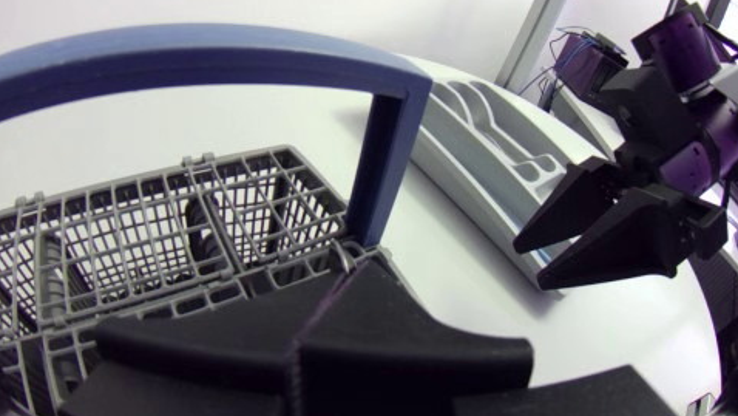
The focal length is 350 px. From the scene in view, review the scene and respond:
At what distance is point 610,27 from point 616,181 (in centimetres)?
199.9

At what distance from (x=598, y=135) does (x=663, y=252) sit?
93.0 centimetres

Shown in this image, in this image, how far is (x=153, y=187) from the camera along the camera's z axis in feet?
0.493

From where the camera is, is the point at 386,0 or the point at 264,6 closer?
the point at 264,6

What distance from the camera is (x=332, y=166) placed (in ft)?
1.289

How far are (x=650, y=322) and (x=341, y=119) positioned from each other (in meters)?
0.533

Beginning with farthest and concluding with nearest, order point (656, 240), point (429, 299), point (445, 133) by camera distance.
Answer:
1. point (445, 133)
2. point (429, 299)
3. point (656, 240)

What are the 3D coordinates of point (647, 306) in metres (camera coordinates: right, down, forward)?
(0.405, 0.153, 0.377)

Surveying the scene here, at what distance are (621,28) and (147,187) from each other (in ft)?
7.267

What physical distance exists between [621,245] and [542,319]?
19.6cm

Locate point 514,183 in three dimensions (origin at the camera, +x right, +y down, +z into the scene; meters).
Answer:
(0.181, -0.029, 0.407)

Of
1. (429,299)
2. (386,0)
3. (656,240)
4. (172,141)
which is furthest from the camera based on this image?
(386,0)

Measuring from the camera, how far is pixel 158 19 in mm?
412

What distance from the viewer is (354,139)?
44.1 cm

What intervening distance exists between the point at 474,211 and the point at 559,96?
3.467 feet

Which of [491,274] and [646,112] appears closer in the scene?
[646,112]

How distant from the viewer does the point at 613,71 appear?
0.965 metres

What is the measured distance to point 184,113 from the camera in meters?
0.381

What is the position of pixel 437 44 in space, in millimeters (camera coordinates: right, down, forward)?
(196, -459, 898)

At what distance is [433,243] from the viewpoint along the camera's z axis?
352mm

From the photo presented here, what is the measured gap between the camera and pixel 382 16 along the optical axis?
0.705 metres

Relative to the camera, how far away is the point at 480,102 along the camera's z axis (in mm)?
552

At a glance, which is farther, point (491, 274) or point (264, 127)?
point (264, 127)
